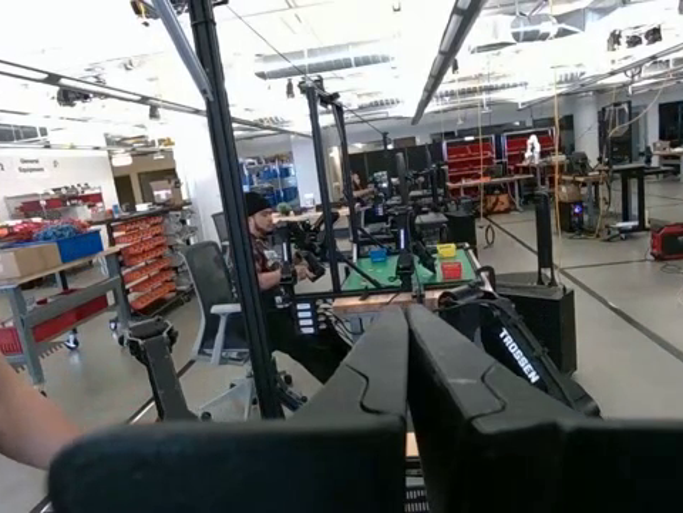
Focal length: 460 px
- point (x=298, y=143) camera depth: 540 cm
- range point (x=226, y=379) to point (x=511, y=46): 427 cm
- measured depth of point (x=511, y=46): 476 cm
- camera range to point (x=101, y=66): 467 cm
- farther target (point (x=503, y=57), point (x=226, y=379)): point (x=503, y=57)
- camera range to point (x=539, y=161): 535 cm
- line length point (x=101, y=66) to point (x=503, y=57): 415 cm
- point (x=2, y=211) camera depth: 478 cm
